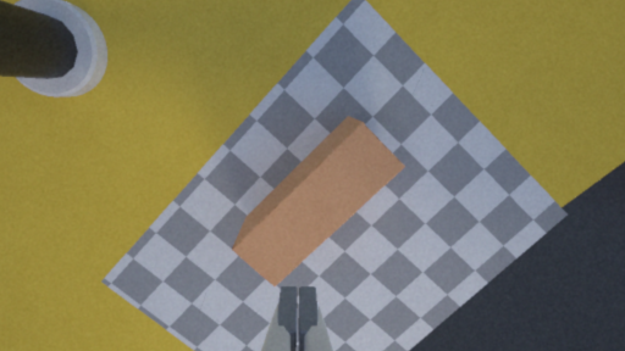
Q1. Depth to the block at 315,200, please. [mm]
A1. Approximately 277 millimeters

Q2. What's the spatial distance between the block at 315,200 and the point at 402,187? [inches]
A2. Approximately 5.1 inches

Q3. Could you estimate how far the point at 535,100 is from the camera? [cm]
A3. Approximately 34.8 centimeters

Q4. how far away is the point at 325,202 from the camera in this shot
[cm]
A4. Approximately 27.8 centimeters

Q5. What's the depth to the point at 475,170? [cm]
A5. Approximately 36.3 centimeters

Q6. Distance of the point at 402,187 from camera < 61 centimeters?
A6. Yes

